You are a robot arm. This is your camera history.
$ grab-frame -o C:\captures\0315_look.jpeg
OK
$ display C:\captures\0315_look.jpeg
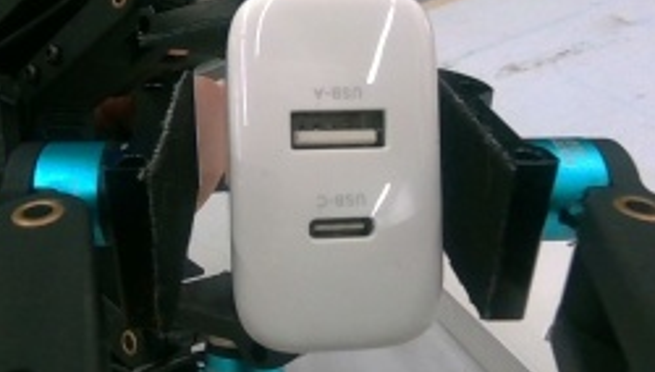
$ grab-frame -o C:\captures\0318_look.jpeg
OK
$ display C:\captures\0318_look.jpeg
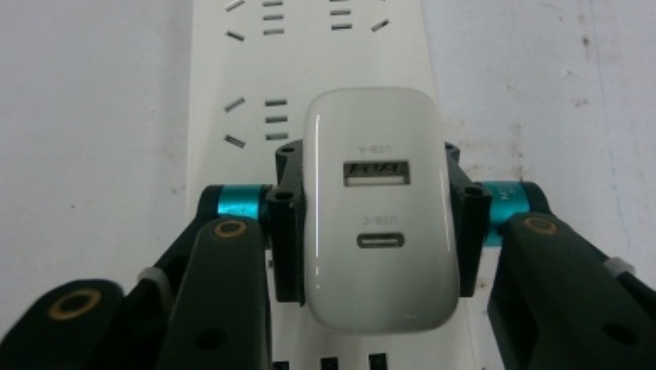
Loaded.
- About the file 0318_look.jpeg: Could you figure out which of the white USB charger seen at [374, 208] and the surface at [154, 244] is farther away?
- the surface at [154, 244]
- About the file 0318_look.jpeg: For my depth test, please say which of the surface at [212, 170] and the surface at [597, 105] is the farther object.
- the surface at [597, 105]
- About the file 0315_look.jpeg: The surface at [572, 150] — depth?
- ~9.7 centimetres
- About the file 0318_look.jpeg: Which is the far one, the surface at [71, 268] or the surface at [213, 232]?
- the surface at [71, 268]
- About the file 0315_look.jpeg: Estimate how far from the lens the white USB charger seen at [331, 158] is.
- ~9.4 centimetres
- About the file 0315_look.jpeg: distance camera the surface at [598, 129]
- ~35.5 centimetres
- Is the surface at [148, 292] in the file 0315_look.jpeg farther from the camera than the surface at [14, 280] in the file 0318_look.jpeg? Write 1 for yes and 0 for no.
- 0
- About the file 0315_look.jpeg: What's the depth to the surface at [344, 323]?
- ~9.7 centimetres
